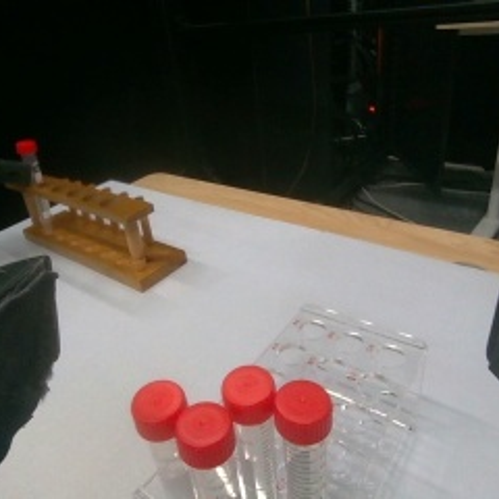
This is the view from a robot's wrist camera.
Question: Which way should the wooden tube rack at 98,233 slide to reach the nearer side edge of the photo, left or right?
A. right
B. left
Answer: B. left

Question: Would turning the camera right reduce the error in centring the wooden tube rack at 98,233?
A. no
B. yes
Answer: A. no

